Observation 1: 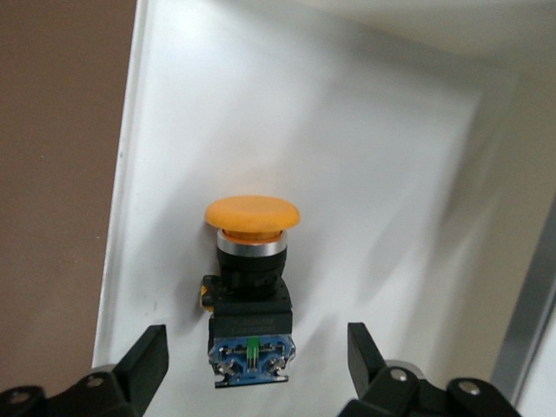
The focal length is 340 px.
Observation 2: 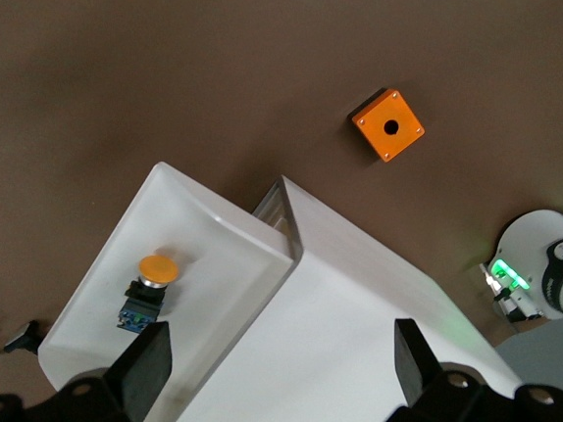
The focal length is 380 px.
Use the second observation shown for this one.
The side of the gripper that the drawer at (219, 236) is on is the left.
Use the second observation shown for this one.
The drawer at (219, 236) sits 39.6 centimetres from the camera.
